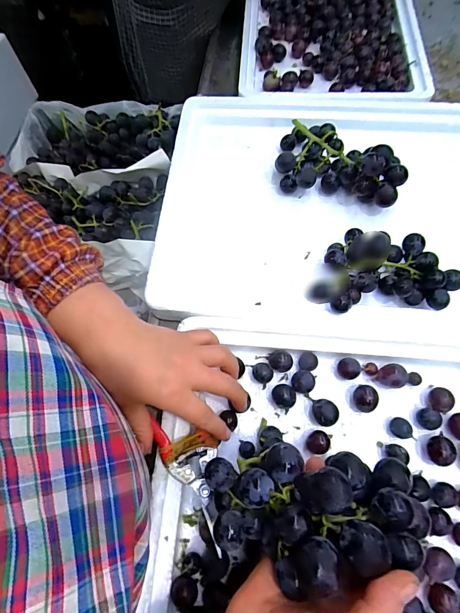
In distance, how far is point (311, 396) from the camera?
0.39 m

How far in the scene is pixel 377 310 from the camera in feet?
1.35

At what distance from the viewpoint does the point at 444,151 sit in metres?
0.54

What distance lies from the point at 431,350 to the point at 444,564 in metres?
0.20

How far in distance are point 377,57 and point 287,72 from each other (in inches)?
6.13

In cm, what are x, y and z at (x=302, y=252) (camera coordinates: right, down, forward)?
(9.6, -7.1, 46.4)

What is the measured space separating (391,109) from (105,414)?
582 millimetres

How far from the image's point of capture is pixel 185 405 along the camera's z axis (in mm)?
308

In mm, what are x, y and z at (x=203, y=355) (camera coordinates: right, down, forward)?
(-25, 46, 331)

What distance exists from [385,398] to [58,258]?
359 millimetres

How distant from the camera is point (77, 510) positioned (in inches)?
7.27

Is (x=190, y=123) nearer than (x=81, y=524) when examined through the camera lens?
No

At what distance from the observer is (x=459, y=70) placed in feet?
2.05

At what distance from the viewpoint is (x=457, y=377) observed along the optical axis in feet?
1.30

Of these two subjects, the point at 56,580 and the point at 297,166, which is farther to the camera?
the point at 297,166

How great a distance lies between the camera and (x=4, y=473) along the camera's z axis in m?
0.16

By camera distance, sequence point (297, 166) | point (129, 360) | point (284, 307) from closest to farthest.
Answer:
1. point (129, 360)
2. point (284, 307)
3. point (297, 166)

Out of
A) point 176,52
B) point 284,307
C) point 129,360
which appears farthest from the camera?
point 176,52

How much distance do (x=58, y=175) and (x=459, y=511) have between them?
76.9cm

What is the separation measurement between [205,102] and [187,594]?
2.043ft

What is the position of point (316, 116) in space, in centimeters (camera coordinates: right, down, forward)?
(13.1, -28.9, 53.5)

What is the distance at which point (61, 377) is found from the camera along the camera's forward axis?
0.20 m

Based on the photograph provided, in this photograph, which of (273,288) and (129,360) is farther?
(273,288)
